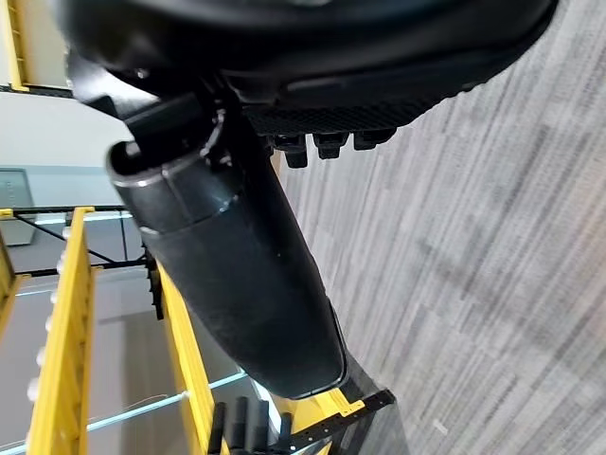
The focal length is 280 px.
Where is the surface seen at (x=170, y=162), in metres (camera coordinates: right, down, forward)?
(-0.025, -0.014, 0.055)

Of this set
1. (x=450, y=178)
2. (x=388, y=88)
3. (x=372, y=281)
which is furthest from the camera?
(x=372, y=281)

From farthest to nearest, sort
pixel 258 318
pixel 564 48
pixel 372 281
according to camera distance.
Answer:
pixel 372 281 > pixel 564 48 > pixel 258 318

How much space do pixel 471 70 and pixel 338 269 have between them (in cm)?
116.2

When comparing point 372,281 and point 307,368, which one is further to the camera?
point 372,281

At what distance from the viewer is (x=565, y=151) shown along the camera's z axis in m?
0.522

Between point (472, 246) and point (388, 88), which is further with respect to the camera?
point (472, 246)

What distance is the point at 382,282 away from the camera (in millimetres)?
959

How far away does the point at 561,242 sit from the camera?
1.780 feet

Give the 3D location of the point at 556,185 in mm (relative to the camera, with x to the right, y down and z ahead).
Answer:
(485, -97, 539)

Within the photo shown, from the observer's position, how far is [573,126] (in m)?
0.509

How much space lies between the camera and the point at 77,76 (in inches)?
1.97

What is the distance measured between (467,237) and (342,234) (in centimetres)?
52.3

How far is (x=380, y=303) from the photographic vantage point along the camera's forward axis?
3.189 feet

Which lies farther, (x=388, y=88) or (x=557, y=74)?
(x=557, y=74)

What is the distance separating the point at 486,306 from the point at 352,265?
1.623 feet

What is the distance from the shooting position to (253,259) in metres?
0.068

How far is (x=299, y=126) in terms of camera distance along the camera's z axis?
0.070m

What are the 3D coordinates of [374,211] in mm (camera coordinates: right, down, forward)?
(253, -86, 980)

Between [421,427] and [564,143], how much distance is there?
31.83 inches

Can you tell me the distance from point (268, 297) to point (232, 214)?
24mm

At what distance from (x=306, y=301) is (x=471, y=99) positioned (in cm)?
78.4

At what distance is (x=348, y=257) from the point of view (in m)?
1.120
